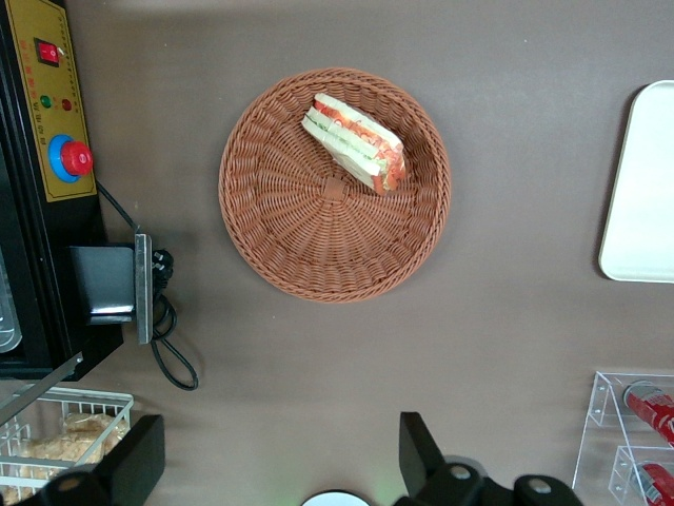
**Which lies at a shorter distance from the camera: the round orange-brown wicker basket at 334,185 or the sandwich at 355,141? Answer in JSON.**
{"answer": "sandwich"}

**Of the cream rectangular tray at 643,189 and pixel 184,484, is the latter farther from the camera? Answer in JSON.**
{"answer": true}

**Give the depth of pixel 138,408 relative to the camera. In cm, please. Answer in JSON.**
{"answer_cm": 66.8}

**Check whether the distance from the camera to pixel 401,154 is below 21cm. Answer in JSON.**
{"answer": false}

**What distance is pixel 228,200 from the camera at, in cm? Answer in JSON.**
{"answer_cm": 52.1}

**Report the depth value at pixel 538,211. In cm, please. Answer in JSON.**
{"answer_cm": 56.7}

